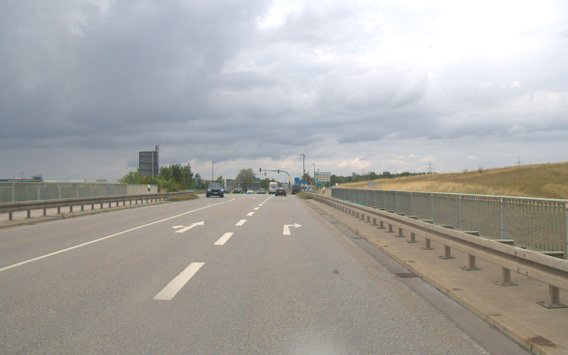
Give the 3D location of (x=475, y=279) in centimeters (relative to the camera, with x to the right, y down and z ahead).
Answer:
(291, 148, 792)

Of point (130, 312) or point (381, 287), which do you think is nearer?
point (130, 312)

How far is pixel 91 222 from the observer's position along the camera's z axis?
20406mm

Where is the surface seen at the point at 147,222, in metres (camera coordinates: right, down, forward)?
(-5.50, 1.73, 21.11)

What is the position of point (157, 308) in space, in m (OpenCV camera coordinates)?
(-1.57, 1.55, 6.50)

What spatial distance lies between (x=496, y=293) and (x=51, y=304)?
19.0 feet

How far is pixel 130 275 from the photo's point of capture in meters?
8.71

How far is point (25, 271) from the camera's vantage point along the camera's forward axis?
910 cm

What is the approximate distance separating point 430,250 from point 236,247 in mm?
4554

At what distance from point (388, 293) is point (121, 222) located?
15.5 metres

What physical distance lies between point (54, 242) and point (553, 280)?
11850 millimetres

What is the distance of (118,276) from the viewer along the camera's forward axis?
8.66 meters

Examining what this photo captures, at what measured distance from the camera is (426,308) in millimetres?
6538

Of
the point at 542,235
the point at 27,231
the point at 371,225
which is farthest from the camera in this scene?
the point at 371,225

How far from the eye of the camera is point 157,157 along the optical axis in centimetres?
6153

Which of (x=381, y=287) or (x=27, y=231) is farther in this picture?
(x=27, y=231)

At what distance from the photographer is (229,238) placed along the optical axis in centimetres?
1498

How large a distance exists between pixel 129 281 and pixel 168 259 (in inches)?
96.0

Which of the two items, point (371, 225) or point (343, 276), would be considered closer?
point (343, 276)

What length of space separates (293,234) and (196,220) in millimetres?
6953

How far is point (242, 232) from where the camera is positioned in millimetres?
16888

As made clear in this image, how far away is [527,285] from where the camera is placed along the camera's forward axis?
23.9ft

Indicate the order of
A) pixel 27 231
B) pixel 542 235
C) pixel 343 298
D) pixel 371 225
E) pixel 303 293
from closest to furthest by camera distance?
pixel 343 298, pixel 303 293, pixel 542 235, pixel 27 231, pixel 371 225
